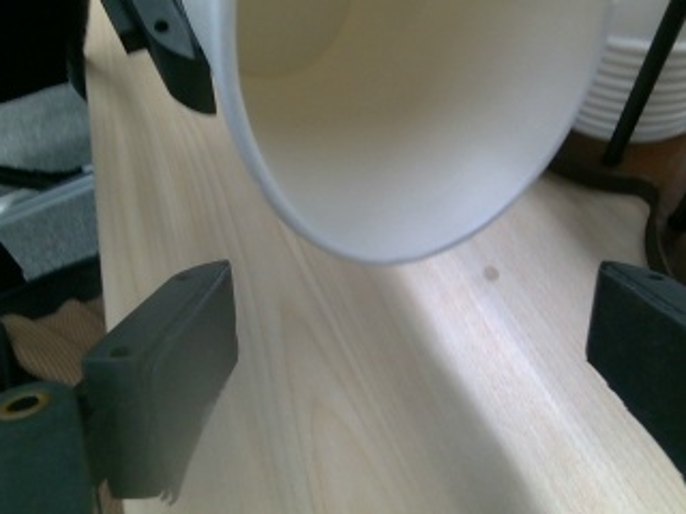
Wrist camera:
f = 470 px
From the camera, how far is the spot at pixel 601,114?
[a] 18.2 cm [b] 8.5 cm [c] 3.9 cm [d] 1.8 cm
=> [a]
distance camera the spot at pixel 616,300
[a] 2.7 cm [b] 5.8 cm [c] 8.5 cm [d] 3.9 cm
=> [c]
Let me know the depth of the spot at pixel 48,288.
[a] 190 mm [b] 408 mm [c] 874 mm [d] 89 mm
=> [b]
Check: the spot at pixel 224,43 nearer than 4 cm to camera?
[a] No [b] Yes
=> [a]
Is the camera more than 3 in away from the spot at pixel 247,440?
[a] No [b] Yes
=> [b]
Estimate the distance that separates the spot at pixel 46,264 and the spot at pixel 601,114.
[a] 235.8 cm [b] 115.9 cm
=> [b]
